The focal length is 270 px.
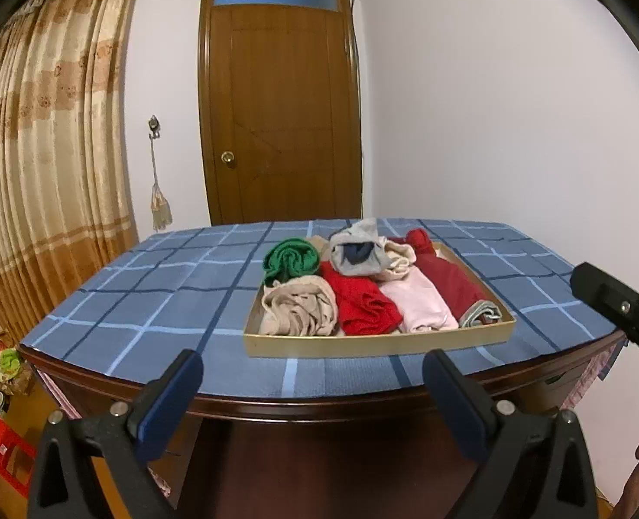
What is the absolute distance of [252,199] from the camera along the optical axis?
4.570 ft

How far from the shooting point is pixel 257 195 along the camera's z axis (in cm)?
139.6

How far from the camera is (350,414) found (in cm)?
21.1

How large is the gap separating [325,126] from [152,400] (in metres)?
1.546

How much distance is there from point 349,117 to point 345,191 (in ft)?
1.513

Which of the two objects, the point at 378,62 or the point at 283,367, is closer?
the point at 283,367

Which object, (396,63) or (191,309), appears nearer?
(191,309)

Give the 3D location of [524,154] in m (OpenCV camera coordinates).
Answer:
(0.662, -0.352, 0.616)

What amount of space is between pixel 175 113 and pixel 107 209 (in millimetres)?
589

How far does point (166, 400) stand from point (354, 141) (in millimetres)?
1616

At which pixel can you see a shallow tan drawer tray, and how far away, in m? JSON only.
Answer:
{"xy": [376, 340], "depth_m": 0.242}

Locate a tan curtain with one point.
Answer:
[38,175]

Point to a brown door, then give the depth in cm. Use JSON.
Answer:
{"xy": [280, 110], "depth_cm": 126.1}

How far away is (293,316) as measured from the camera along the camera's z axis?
25.3 cm

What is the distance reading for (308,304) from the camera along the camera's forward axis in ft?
0.845

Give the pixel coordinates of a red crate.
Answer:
(3, 457)

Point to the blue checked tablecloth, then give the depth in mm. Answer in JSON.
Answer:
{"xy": [159, 292], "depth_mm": 382}

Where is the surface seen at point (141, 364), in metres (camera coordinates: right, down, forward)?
(-0.201, 0.115, 0.232)

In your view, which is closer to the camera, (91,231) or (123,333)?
(123,333)

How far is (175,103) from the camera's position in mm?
1039

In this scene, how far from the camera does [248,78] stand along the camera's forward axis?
1129 mm

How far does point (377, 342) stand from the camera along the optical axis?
9.58 inches
